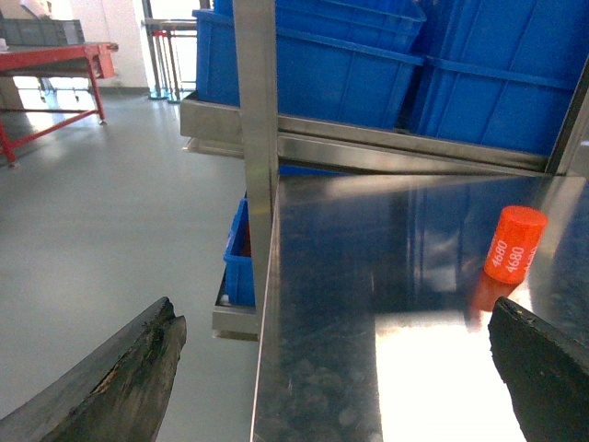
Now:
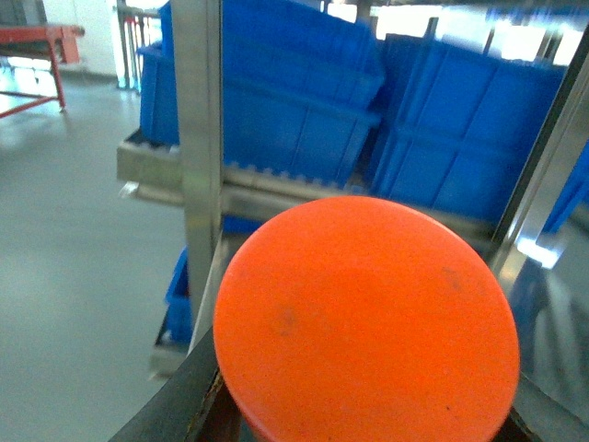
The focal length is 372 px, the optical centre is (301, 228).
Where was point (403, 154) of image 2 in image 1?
[449, 90]
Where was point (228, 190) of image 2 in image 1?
[283, 136]
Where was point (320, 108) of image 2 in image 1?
[365, 53]
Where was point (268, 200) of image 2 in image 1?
[321, 143]
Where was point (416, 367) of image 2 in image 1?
out of view
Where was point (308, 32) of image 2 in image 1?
out of view
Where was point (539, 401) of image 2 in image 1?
on the gripper
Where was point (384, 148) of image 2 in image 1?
[429, 88]
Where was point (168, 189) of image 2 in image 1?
[227, 140]
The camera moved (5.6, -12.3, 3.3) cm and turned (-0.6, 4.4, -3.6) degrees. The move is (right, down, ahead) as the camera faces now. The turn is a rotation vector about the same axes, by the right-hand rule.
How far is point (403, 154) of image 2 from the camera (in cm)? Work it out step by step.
In image 1: (449, 90)
Lens distortion: small
With the camera's turn undone = (449, 90) rotated by (0.6, -4.4, 3.6) degrees = (426, 98)
Shift in y = 98 - 154 = -56 px
Pixels from centre = 98 - 228 = -130 px
Depth = (focal length * move down - pixels from centre * move ahead) / shift = (372 * (-12.3) - (-130) * 3.3) / (-56) = (-4575.6 - (-429)) / (-56) = -4146.6 / (-56) = 74.0 cm
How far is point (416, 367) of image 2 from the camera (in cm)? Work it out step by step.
In image 1: out of view, so can't triangulate
Depth by eye ≈ 6.1 cm
